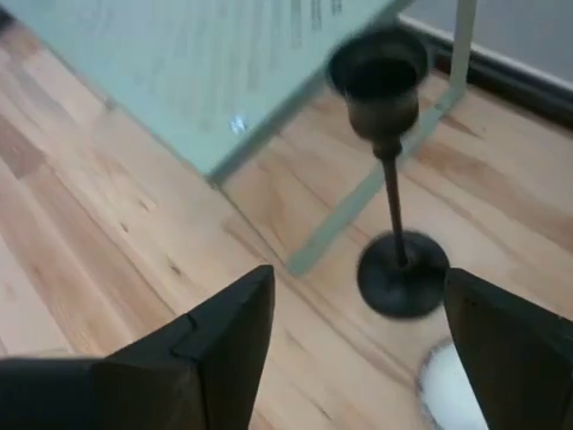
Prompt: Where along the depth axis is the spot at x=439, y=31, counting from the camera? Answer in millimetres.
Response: 363

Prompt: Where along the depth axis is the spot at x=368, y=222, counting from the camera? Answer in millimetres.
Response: 308

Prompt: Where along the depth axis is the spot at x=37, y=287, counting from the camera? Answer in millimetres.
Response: 370

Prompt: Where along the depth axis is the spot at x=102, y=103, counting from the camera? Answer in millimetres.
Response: 466

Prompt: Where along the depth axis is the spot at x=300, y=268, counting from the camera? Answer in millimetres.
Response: 307

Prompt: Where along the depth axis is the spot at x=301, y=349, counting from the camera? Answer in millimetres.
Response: 278

